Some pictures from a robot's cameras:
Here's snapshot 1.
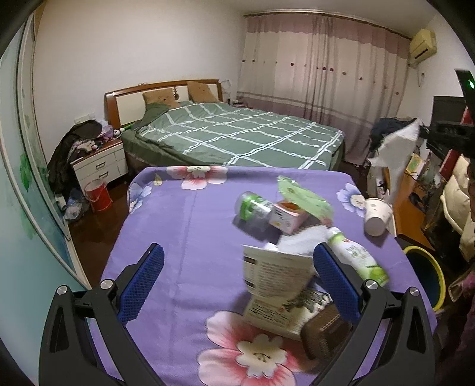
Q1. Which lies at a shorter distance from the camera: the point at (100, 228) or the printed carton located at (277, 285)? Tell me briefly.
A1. The printed carton located at (277, 285) sits closer.

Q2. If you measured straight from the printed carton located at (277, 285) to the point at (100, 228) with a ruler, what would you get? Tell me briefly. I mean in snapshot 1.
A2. Estimated: 162.0 cm.

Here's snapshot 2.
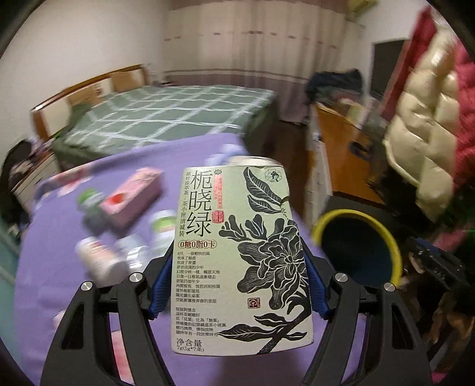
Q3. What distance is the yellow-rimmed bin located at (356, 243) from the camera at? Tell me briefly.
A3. 39.3 cm or so.

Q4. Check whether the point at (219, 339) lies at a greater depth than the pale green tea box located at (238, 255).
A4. Nope.

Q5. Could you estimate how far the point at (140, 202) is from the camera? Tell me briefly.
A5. 28.1 cm from the camera.

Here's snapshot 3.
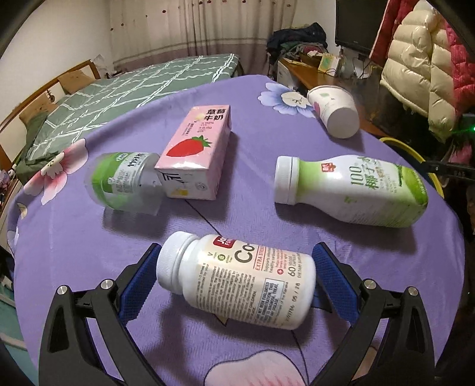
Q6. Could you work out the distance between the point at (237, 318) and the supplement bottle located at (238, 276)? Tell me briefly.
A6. About 2.6 cm apart.

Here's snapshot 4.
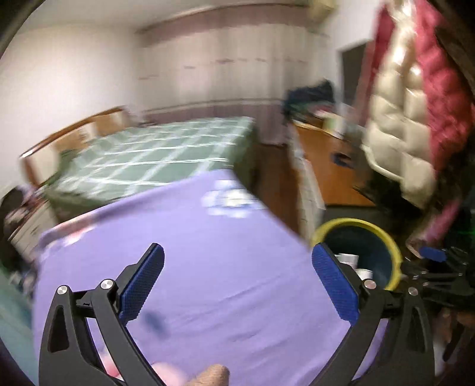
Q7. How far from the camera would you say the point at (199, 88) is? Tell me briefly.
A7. That's 263.6 cm.

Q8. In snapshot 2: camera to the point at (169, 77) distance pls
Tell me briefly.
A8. 273.6 cm.

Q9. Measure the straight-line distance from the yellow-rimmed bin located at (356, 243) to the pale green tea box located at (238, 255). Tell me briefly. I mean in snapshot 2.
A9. Approximately 44.9 cm.

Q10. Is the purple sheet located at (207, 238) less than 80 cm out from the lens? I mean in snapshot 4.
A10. Yep.

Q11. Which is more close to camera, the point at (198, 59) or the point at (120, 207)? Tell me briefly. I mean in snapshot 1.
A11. Should be the point at (120, 207).

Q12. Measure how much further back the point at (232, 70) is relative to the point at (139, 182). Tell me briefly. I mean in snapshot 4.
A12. Estimated 149.1 cm.

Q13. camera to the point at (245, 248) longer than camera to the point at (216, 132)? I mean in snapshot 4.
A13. Nope.

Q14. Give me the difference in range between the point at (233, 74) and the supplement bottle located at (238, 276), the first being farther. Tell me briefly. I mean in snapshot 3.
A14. Roughly 103.7 cm.

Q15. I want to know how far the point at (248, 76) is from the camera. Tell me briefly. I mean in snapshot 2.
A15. Estimated at 243.4 cm.

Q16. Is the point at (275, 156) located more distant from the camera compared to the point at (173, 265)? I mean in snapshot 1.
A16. Yep.

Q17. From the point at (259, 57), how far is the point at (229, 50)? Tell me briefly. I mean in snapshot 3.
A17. Somewhere around 46.6 cm.

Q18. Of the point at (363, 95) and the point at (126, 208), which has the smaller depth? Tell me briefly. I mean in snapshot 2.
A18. The point at (126, 208) is nearer.

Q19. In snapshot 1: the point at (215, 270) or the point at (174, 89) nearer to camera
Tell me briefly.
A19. The point at (215, 270) is closer.

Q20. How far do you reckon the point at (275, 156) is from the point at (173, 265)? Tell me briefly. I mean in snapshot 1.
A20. My estimate is 93.6 cm.

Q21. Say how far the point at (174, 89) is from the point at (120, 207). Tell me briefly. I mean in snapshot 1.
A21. Just about 168.2 cm.

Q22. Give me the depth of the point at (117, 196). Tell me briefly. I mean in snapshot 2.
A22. 26.7 cm or so.

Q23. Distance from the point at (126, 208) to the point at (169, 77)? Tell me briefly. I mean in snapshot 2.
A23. Looks like 350.4 cm.

